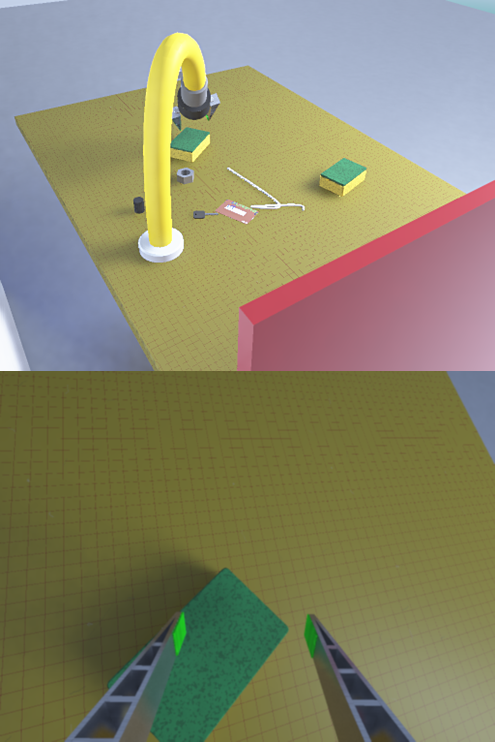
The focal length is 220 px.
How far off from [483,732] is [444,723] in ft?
0.15

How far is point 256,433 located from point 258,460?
40mm

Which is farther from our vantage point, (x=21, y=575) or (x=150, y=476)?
(x=150, y=476)

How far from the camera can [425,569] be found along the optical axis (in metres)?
0.26

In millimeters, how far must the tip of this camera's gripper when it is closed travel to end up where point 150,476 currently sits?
179

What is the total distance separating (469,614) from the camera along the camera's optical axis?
0.844 feet

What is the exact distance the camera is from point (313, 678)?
20.1 centimetres

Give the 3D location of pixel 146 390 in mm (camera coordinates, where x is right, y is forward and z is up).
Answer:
(-115, 247, 191)

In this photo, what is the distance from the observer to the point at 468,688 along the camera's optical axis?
23.1 centimetres

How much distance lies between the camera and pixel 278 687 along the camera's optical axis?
19.3 cm

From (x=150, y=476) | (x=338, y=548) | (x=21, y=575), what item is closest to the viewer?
(x=21, y=575)

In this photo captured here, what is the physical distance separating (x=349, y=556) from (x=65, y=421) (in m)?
0.33

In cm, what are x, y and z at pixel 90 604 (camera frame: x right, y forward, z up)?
(-13.1, 18.0, -4.0)

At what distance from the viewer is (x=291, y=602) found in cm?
21.6

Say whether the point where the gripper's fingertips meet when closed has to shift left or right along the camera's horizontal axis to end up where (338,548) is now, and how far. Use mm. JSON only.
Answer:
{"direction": "right", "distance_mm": 104}

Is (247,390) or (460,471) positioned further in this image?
(460,471)

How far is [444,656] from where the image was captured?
236mm

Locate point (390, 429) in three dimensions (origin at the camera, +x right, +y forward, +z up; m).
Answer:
(0.209, 0.315, 0.185)

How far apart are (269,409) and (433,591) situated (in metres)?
0.30

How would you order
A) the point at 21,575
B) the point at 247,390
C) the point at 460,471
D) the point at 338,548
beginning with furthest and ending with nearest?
the point at 460,471, the point at 247,390, the point at 338,548, the point at 21,575

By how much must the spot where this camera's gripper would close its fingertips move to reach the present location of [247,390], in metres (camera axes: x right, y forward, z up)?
(0.002, 0.143, 0.257)

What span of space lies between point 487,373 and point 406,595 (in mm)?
2734

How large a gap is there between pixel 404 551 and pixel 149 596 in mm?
290

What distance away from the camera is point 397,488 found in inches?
11.32

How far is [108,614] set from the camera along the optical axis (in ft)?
0.59

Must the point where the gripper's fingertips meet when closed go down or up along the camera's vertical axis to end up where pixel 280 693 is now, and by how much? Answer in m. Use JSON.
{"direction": "down", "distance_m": 0.080}
